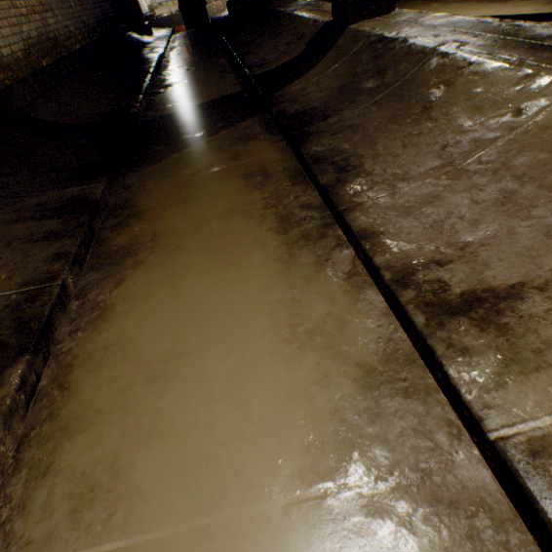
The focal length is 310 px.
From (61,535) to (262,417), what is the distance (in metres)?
0.74

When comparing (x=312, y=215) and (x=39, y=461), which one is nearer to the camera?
(x=39, y=461)

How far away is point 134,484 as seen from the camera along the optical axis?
1.07 meters

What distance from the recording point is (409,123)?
2234 millimetres

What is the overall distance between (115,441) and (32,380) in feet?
1.83

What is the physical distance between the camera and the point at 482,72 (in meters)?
2.07

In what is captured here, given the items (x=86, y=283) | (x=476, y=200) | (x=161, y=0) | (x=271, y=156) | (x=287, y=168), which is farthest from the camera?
(x=161, y=0)

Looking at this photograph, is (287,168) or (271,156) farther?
(271,156)

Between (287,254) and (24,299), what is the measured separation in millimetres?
1475

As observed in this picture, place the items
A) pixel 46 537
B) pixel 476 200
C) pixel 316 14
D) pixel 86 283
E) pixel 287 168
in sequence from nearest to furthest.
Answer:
pixel 46 537 < pixel 476 200 < pixel 86 283 < pixel 287 168 < pixel 316 14

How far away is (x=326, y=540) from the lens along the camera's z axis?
895mm

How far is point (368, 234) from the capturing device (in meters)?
1.60

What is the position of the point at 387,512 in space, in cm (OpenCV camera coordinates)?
(32, 68, 92)

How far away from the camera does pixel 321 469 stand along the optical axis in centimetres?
102

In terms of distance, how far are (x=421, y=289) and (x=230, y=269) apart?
0.98 m

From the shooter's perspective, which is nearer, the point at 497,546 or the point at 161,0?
the point at 497,546

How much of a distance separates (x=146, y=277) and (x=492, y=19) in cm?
369

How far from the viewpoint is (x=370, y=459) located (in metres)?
1.02

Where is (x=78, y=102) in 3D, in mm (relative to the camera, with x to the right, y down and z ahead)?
(-2968, -2596, 4552)

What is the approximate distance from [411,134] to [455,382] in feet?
5.76

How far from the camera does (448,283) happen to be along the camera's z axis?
1.30 metres

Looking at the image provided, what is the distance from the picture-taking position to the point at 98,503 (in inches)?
41.0

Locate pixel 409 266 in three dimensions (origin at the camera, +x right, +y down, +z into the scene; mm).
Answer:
(584, -42, 1399)
